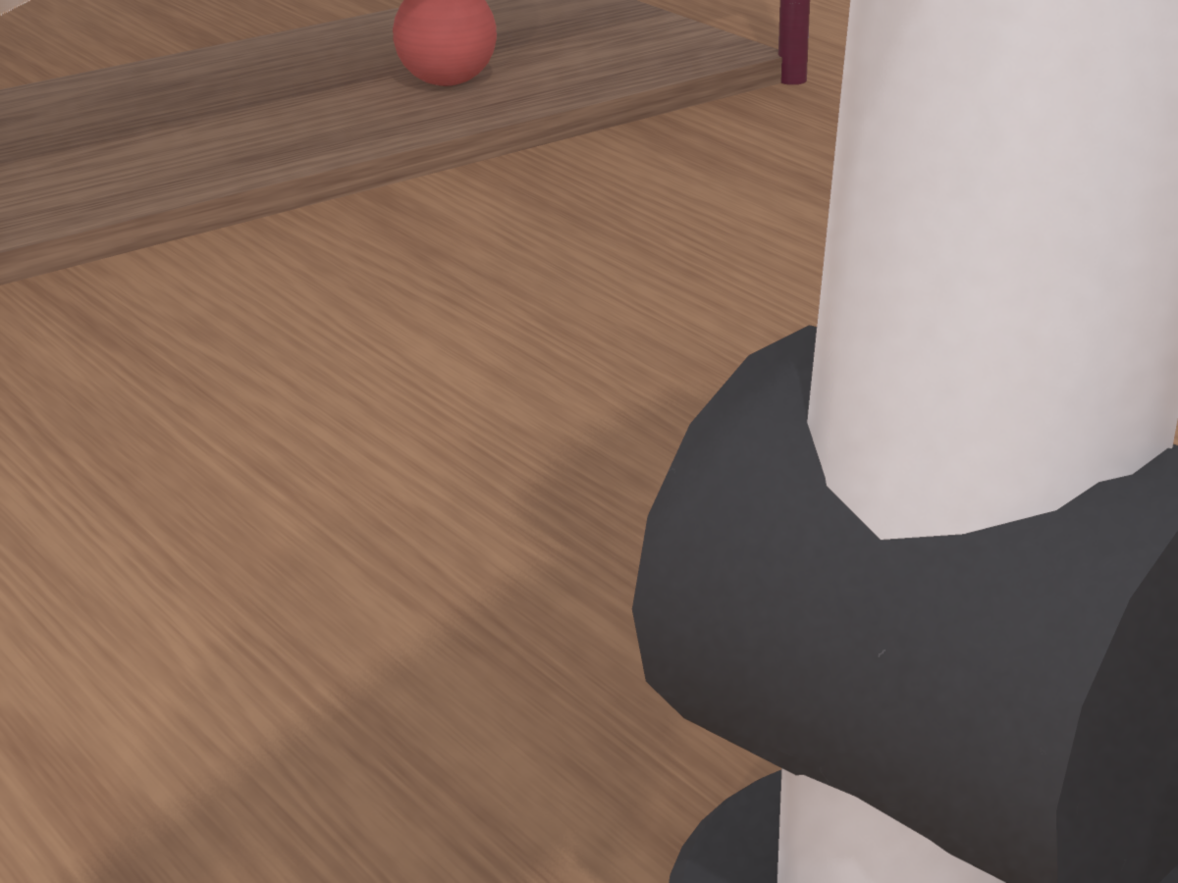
The point at [888, 174] has a depth from the camera of 397 millimeters.
Relative to the point at [387, 282], the point at [162, 5] is further back by 407 millimeters.
Straight-line distance, the point at [306, 870] to the point at [888, 174]: 276 millimeters.
The estimated depth of the point at [985, 326] from the camera is 394 millimeters.
Looking at the point at [187, 502] and the point at [306, 870], the one further back is the point at [187, 502].
The distance between the lens and the point at [260, 640] is 668 millimeters.
